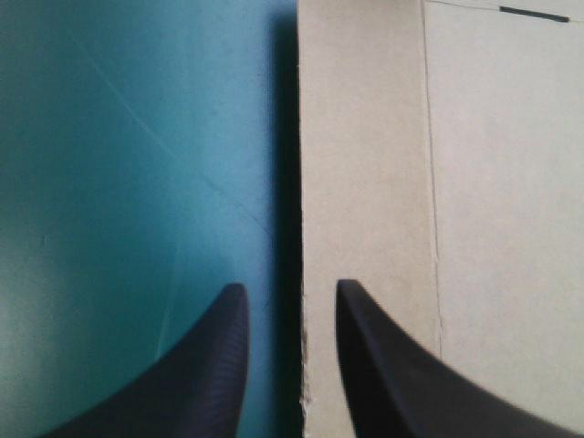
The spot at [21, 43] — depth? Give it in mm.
222 millimetres.
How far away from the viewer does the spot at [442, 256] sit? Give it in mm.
276 millimetres.
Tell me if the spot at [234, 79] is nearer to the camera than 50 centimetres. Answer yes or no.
Yes.
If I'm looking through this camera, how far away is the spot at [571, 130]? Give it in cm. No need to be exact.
32 centimetres.
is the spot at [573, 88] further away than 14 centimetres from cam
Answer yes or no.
Yes.
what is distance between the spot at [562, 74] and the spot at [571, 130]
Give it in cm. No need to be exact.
4 centimetres.
